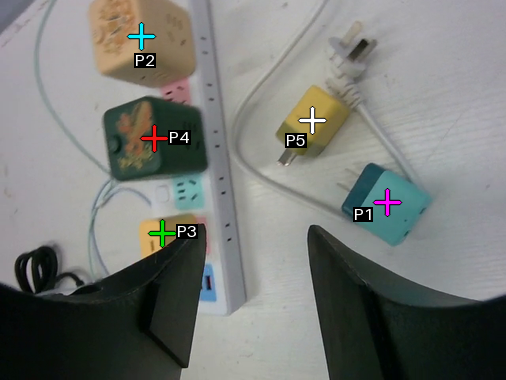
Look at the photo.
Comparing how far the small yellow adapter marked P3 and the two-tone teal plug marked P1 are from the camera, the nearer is the two-tone teal plug.
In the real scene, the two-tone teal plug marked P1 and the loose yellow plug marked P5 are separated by 7 cm, point to point.
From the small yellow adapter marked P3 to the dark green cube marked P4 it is 7 cm.
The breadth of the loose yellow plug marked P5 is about 4 cm.
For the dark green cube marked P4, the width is 7 cm.
